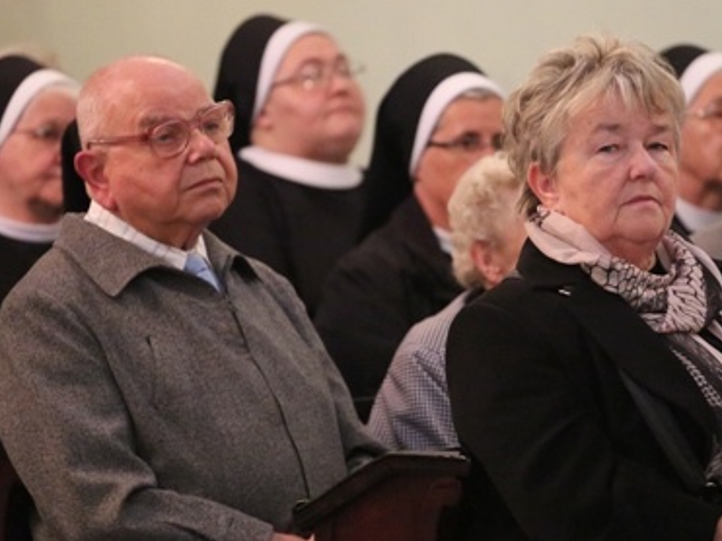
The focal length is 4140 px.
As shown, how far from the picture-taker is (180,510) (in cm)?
765

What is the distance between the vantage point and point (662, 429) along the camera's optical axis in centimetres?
709

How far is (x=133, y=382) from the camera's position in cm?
781

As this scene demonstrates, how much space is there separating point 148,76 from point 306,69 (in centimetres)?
519

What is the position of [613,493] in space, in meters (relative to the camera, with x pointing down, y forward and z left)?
(0.38, 6.98, -0.43)

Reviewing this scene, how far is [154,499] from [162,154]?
2.76 feet

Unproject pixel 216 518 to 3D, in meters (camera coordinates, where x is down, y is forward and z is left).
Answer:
(0.46, 7.68, 0.27)

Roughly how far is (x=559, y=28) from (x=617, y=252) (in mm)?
7141

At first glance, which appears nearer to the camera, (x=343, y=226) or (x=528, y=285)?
(x=528, y=285)

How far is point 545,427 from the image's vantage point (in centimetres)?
704

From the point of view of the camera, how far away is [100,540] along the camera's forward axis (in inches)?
301

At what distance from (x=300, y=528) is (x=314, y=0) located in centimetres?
825

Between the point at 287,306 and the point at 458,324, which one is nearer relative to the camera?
the point at 458,324

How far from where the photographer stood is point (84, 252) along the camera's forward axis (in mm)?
8049

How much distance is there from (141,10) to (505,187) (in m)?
7.30

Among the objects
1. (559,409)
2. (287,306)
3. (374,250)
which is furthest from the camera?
(374,250)

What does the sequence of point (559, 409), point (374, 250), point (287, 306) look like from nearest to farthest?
1. point (559, 409)
2. point (287, 306)
3. point (374, 250)

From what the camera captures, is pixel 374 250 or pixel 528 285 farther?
pixel 374 250

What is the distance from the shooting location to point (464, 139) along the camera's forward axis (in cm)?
1234

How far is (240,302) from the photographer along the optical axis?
27.4 ft

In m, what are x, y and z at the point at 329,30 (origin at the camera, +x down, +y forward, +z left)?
(-0.91, 15.73, 0.12)

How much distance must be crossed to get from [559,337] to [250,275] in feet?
5.03

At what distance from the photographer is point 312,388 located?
329 inches
